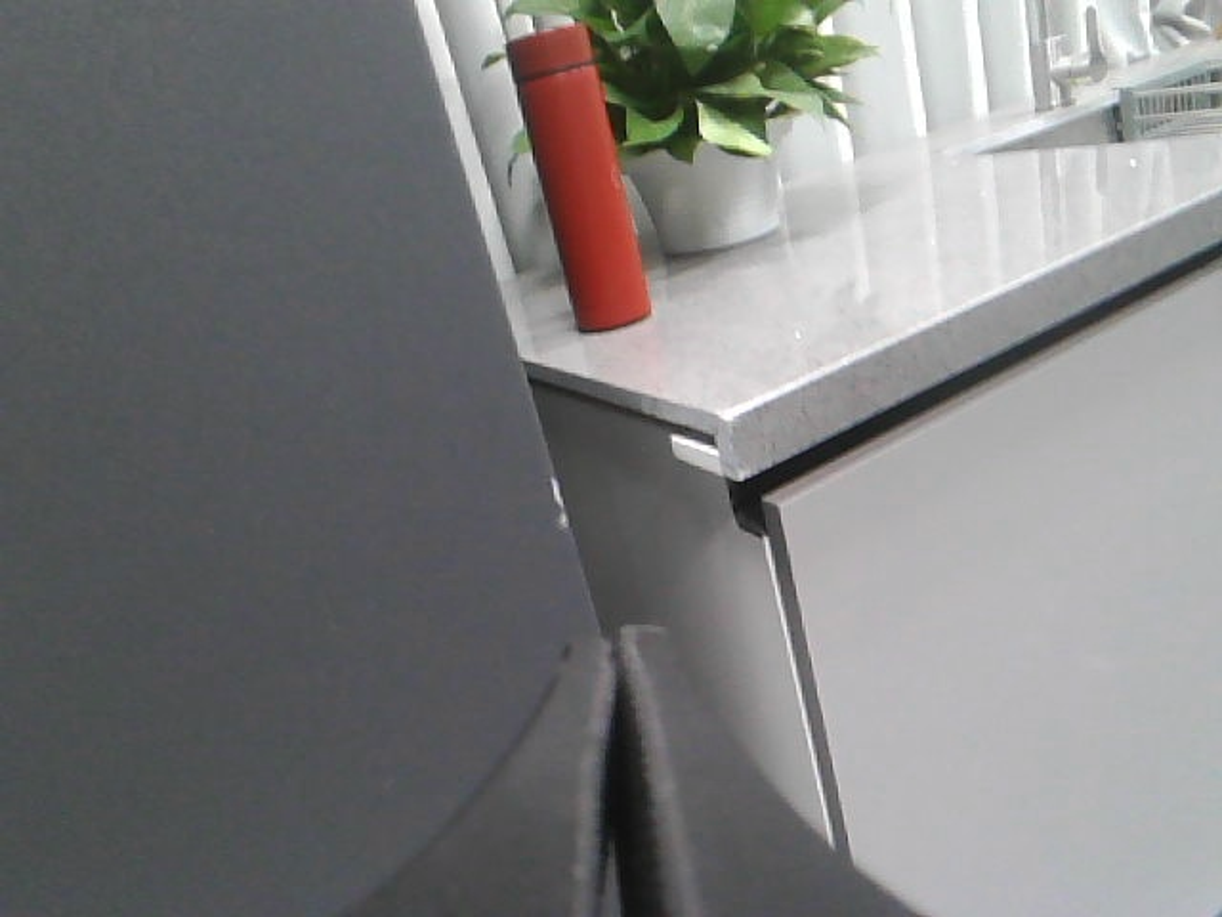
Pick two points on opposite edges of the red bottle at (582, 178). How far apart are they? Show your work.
True span ≈ 6.9 cm
Endpoints: (543, 188), (619, 169)
Span in pixels = √((619 − 543)² + (188 − 169)²) = 78 px
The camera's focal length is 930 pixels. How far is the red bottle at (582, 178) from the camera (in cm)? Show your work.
Depth = focal length × true span / span in pixels = 930 × 6.9 / 78 = 82.3 cm
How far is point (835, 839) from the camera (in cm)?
73.1
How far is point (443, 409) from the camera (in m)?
0.43
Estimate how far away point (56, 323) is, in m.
0.33
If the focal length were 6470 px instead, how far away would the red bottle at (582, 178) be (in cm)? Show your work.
Depth = focal length × true span / span in pixels = 6470 × 6.9 / 78 = 572.3 cm
